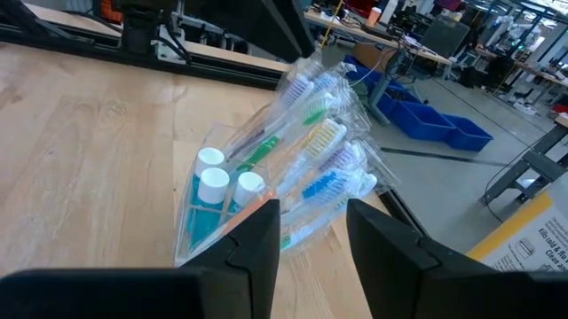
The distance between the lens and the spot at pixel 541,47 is 4.264 metres.
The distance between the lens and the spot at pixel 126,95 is 0.435 metres.
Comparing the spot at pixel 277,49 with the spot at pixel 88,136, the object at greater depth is the spot at pixel 88,136.
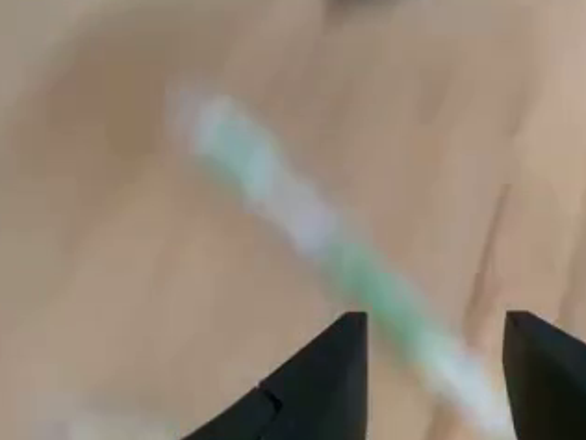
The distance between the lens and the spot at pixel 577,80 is 0.335 metres.
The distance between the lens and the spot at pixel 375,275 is 0.241 metres.
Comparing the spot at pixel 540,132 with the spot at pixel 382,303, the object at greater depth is the spot at pixel 540,132.
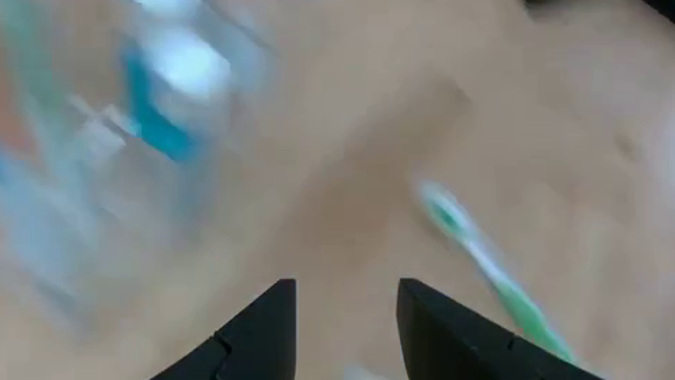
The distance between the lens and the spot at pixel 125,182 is 0.215 metres.
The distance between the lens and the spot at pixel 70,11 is 0.249 metres.
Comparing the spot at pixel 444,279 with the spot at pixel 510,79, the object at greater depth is the spot at pixel 510,79.
